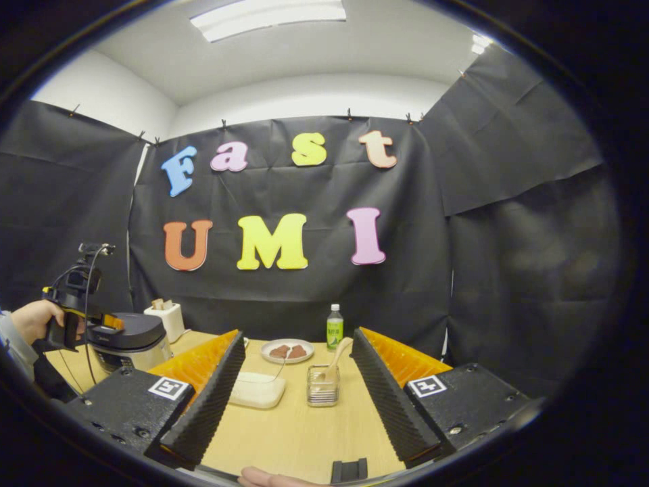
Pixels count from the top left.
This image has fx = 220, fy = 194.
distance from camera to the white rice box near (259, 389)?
39.4 cm
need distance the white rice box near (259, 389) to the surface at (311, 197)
100.4 cm
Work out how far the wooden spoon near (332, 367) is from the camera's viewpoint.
45.4 cm
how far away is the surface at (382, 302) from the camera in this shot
104.6 cm
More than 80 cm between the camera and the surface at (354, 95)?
yes
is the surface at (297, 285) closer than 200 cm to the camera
yes
